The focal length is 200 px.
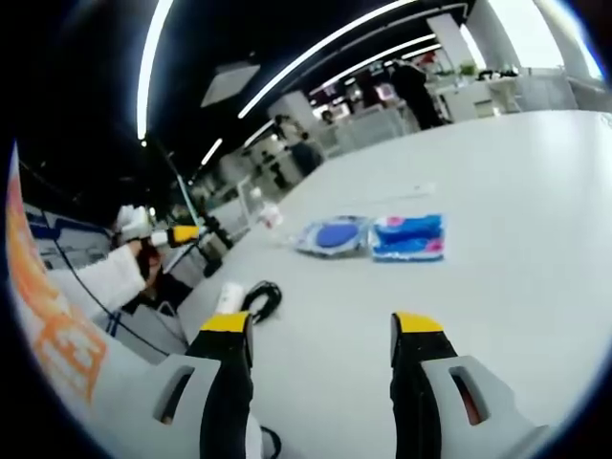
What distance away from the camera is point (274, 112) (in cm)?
432.3

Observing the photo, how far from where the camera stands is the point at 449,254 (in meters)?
0.254

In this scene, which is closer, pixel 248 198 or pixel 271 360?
pixel 271 360

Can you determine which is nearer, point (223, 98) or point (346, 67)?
point (223, 98)

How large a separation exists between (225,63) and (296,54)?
1.649 m

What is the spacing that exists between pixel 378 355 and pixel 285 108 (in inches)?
202.47

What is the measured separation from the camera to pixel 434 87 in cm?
193.2

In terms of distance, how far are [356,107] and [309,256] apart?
146.11 inches

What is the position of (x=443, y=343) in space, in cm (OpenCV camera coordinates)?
(5.5, 5.2, 6.4)

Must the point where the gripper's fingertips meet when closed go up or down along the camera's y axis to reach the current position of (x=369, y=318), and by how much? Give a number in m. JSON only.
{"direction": "down", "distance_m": 0.074}

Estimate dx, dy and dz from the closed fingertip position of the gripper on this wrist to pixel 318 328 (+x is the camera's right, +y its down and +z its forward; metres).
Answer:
(-0.008, 0.102, 0.151)

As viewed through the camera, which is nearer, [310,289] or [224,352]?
[224,352]

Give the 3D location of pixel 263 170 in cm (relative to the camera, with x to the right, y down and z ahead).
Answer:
(-131.4, -132.3, 474.1)

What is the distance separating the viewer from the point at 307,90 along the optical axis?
161.24 inches

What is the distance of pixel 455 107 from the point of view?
6.486 ft

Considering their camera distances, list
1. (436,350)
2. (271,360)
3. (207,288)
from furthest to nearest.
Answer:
(207,288), (271,360), (436,350)

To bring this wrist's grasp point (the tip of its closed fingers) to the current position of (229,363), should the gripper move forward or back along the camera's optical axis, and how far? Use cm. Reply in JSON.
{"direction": "back", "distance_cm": 6.9}

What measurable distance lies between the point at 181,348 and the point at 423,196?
28.77 inches

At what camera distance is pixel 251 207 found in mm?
1725

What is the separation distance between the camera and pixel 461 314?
177 mm

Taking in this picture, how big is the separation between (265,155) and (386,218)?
481.1 cm

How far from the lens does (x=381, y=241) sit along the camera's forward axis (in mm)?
347

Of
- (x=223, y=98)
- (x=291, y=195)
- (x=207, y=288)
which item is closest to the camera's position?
(x=207, y=288)

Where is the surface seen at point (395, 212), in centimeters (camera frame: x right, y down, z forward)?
(17.2, -2.6, 42.1)

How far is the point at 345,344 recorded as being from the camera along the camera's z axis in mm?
233

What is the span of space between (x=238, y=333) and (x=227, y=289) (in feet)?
1.222

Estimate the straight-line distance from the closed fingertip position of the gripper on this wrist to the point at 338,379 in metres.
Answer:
0.149
